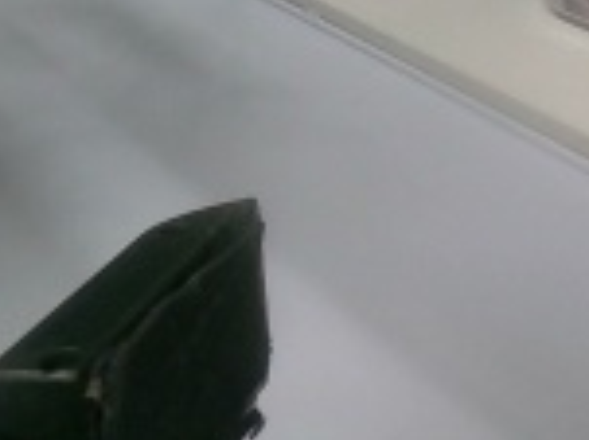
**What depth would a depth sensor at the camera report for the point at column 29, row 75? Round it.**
0.37 m

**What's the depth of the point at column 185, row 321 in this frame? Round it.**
0.08 m

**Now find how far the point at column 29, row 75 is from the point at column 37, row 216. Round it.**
0.09 m

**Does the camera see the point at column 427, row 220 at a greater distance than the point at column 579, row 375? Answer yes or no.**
Yes

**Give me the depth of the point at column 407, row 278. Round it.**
0.24 m

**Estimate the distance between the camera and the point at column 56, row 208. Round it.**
0.31 m

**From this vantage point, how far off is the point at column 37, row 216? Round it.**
0.31 m

